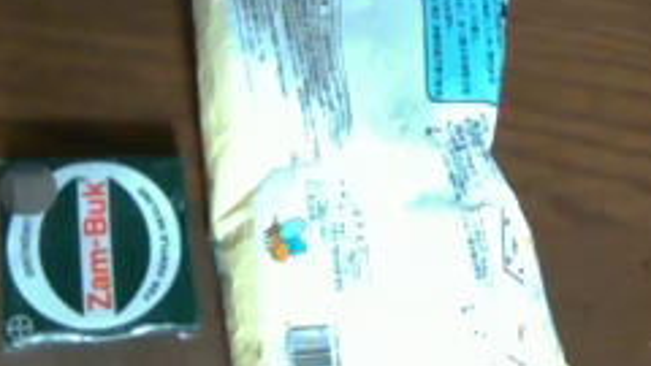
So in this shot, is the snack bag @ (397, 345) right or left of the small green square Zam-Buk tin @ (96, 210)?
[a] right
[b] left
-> a
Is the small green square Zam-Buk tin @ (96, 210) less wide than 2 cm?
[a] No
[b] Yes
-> a
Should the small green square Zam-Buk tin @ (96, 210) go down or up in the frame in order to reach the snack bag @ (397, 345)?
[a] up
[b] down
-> b
